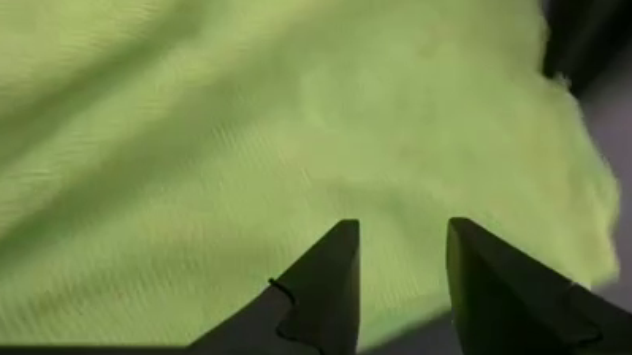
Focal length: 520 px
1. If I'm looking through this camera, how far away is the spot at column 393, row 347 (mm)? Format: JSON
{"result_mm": 179}
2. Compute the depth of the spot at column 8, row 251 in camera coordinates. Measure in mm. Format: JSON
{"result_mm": 128}
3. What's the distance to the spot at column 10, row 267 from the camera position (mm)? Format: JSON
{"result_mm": 128}
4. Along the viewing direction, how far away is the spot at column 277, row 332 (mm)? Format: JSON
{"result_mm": 63}
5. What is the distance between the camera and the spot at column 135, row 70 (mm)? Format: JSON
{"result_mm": 153}
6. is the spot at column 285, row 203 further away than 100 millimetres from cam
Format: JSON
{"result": true}
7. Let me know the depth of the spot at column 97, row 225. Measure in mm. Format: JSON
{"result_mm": 139}
